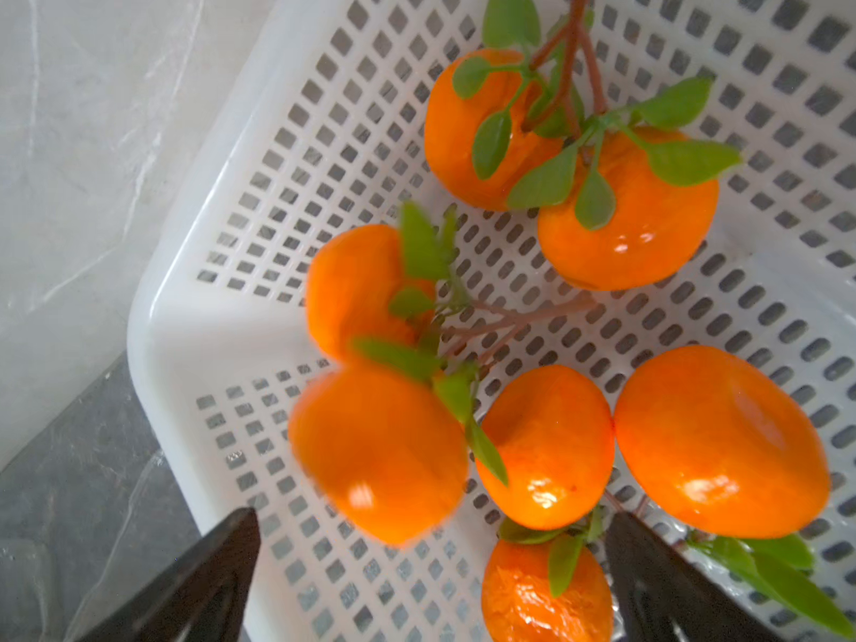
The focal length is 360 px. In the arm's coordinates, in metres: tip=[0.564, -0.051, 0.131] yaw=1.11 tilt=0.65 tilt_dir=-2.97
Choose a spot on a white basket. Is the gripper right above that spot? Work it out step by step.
White basket: at (181, 312)
Where the gripper would land: (465, 497)
Offset right in the picture ~ -0.132 m
Offset up in the picture ~ 0.057 m
Picture right, in the arm's axes = (cos(yaw), sin(yaw)) = (cos(1.11), sin(1.11)) = (0.445, 0.896)
Picture up, in the arm's axes = (-sin(yaw), cos(yaw)) = (-0.896, 0.445)
Move = offset right * picture right + offset up * picture up = -0.132 * (0.445, 0.896) + 0.057 * (-0.896, 0.445) = (-0.110, -0.093) m
Goal = tip + move = (0.564, -0.051) + (-0.110, -0.093) = (0.454, -0.144) m
Distance to move = sqrt((-0.110)**2 + (-0.093)**2) = 0.144 m
Lined up (within 0.02 m)? 0.144 >= 0.02, so no
